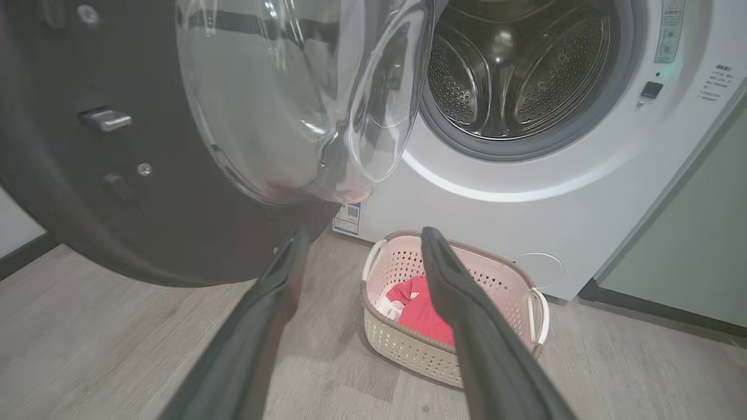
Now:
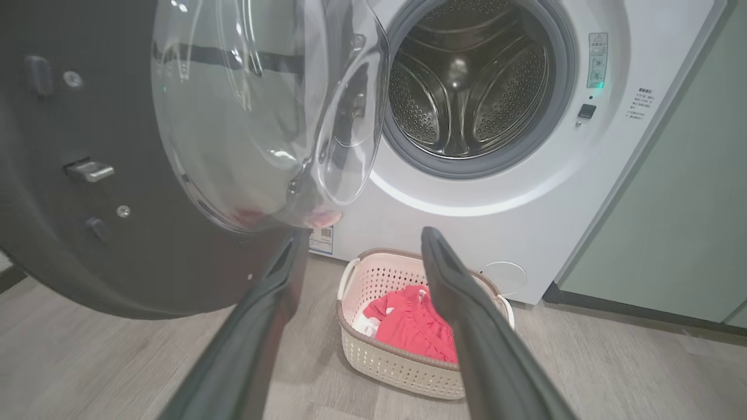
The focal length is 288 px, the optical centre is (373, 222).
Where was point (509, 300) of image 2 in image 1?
[543, 293]
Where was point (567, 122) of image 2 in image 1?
[627, 102]
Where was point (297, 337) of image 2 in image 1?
[319, 314]
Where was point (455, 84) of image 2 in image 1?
[498, 59]
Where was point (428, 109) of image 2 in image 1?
[467, 87]
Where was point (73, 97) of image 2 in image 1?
[90, 36]
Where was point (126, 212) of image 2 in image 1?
[147, 171]
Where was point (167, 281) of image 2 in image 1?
[191, 248]
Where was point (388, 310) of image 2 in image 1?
[413, 295]
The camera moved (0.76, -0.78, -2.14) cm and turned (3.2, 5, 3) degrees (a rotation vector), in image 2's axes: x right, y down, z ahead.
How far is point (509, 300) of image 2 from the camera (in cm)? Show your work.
Match in image 1: (543, 293)
Lens distortion: small
Without the rotation = (543, 293) rotated by (-3.2, -5, -3) degrees = (517, 298)
Shift in x = 517 - 509 = 8 px, too small to triangulate
Depth ≈ 76.6 cm
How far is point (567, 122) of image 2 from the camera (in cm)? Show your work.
Match in image 1: (627, 102)
Lens distortion: too large to triangulate
Depth ≈ 50.2 cm
